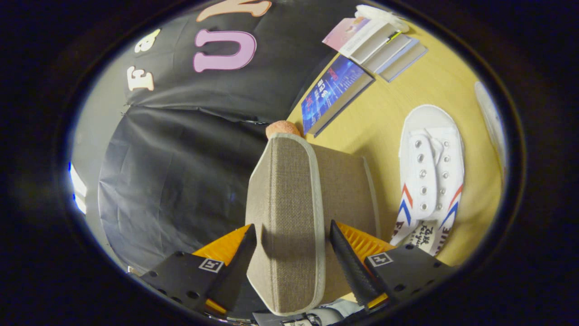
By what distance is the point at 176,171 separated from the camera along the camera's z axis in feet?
2.007

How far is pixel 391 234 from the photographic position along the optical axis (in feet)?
0.563

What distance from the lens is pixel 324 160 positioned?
0.192 metres

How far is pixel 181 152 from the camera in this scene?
0.653 metres

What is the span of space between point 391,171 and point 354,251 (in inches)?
6.96

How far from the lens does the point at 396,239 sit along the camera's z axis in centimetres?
12.9

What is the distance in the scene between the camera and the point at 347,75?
0.872 feet

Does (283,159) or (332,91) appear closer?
(283,159)

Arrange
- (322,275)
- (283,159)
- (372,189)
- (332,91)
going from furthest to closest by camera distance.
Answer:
1. (332,91)
2. (372,189)
3. (283,159)
4. (322,275)

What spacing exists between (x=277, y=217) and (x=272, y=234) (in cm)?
1.9

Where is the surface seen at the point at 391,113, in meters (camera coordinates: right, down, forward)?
(0.173, -0.113, 0.203)

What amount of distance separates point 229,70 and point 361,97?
0.637 metres

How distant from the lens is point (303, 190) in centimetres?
14.9

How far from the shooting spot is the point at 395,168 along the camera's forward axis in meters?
0.195

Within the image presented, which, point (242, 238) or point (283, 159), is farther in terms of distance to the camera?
point (283, 159)

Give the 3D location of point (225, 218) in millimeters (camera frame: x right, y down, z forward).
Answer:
(-330, 277, 637)

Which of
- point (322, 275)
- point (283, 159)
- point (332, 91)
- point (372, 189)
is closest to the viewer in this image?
point (322, 275)

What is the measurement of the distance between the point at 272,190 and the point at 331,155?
106 mm

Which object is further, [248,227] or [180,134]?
[180,134]

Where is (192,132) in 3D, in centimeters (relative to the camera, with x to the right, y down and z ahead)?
(-60.2, -25.1, 71.3)

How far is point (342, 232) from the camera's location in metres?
0.118

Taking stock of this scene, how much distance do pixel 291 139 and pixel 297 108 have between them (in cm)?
54.8

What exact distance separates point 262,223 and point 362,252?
0.100 m
